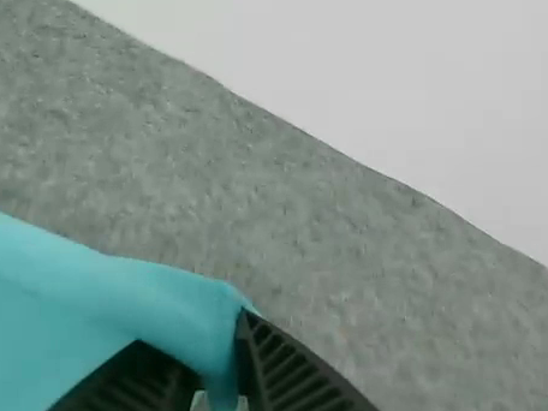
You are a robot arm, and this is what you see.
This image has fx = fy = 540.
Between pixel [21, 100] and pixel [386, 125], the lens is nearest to pixel [21, 100].
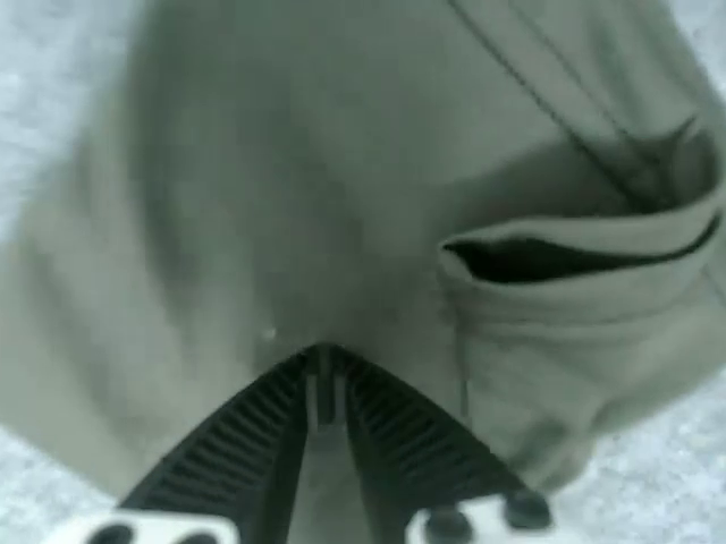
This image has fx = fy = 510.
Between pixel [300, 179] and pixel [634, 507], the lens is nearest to pixel [300, 179].
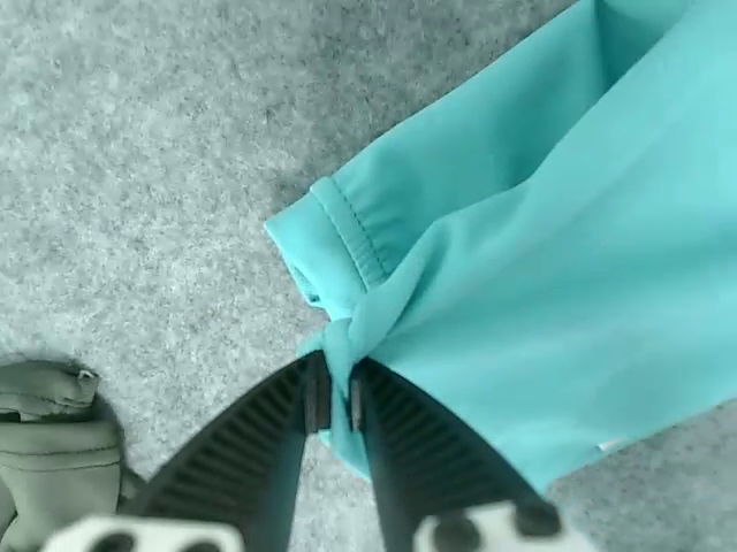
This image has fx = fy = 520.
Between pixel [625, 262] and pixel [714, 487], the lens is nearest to pixel [625, 262].
